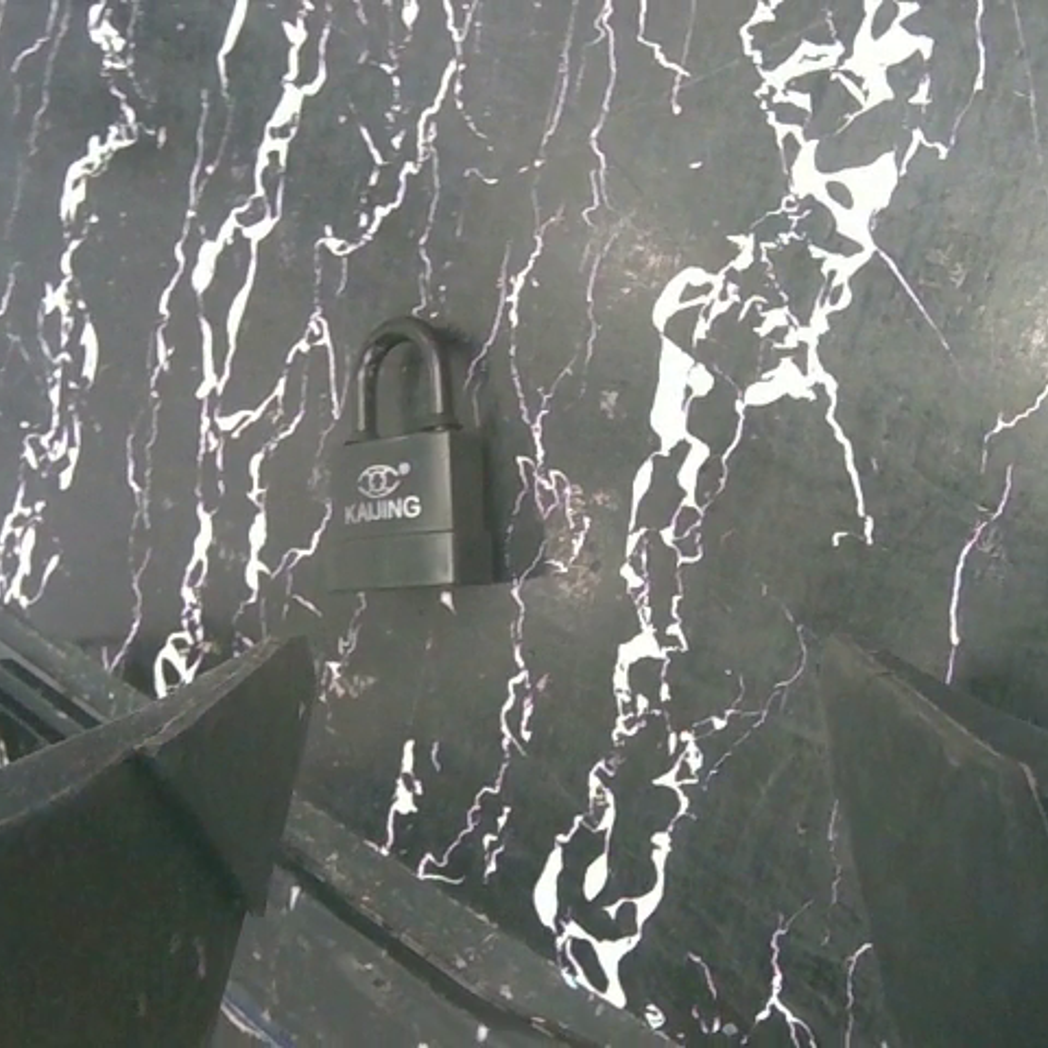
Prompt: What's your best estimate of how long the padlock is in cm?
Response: 8.8

